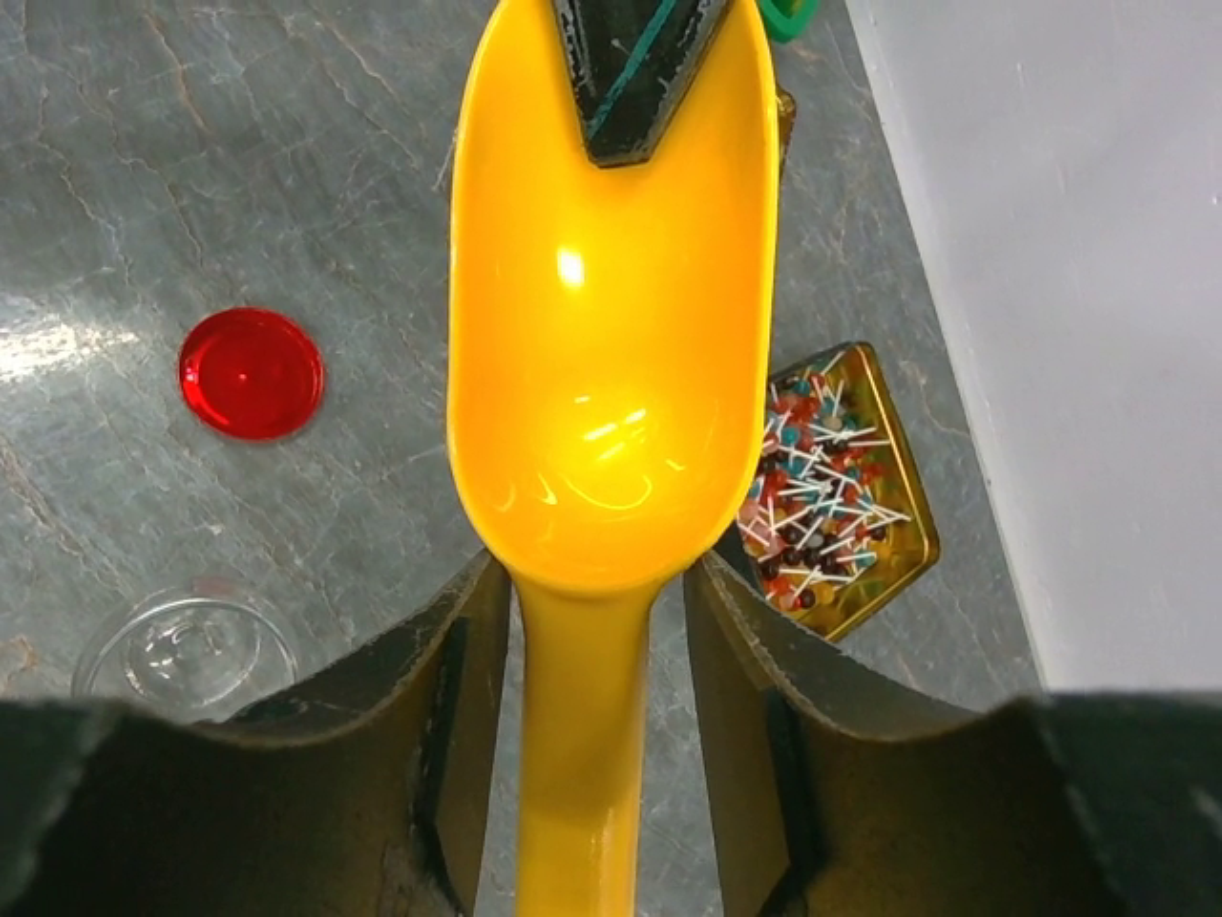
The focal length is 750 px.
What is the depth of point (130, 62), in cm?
35.3
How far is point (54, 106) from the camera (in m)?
0.336
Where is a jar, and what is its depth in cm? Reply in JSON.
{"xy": [182, 661], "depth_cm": 34.3}
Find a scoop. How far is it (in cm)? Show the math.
Pixel: (610, 383)
Opposite edges: (450, 452), (757, 462)
Size in pixels = sqrt((757 - 450)**2 + (462 - 452)**2) = 307 px
True size ~ 5.3 cm
Distance = focal length * true size / size in pixels = 750 * 5.3 / 307 = 12.9 cm
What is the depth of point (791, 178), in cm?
56.9
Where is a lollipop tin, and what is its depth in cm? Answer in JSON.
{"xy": [839, 493], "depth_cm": 53.4}
